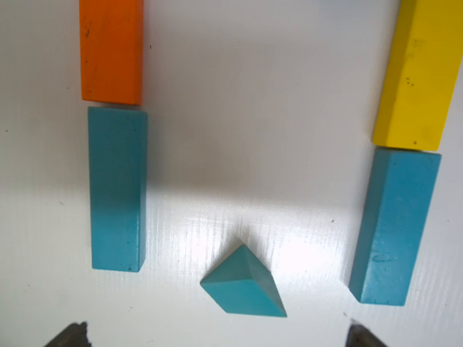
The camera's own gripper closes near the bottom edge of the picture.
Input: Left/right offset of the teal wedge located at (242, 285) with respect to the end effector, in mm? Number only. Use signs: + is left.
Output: -14
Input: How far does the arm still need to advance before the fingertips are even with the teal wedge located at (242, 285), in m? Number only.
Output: 0.042
